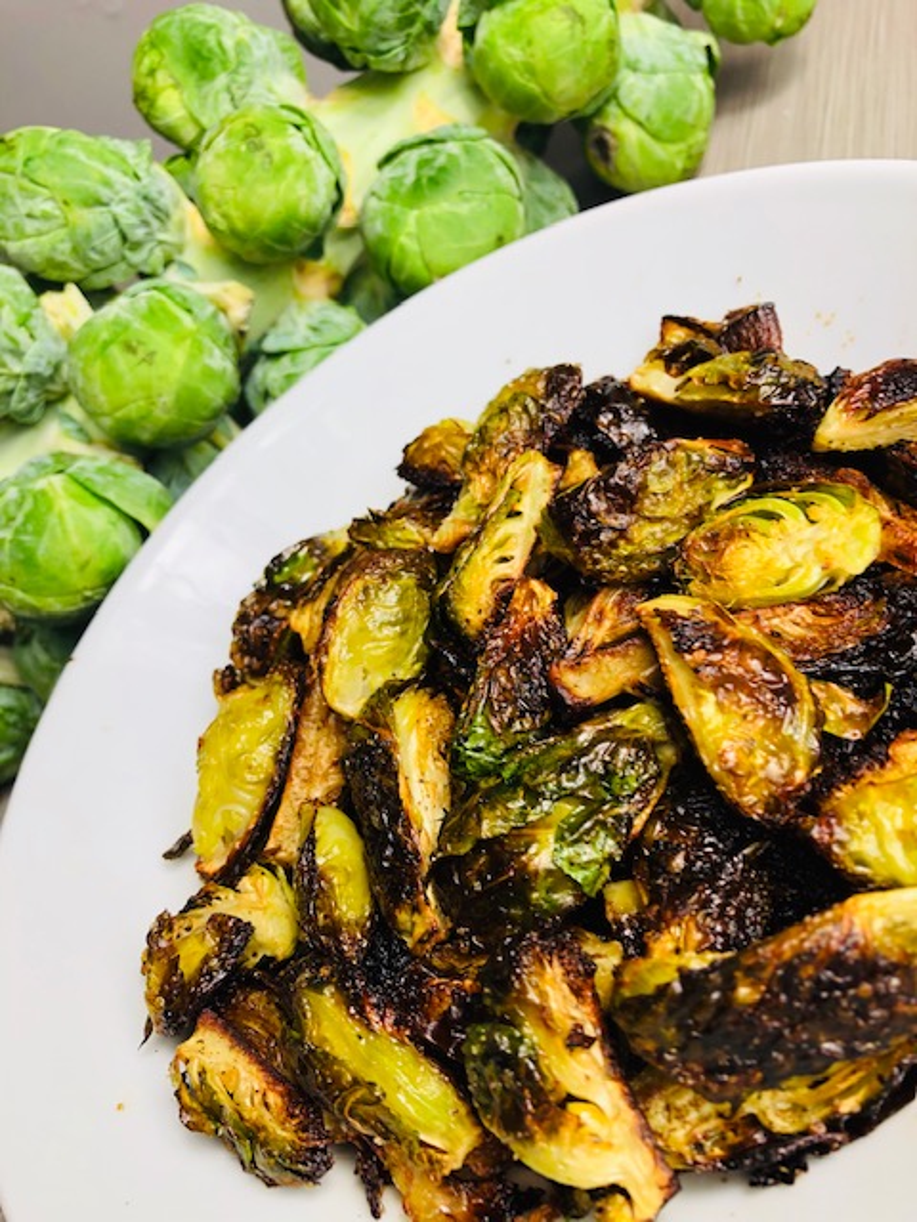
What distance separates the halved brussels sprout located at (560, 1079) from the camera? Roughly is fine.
Somewhere near 26 cm.
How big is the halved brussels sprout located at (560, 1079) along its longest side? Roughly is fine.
It's about 4 cm long.
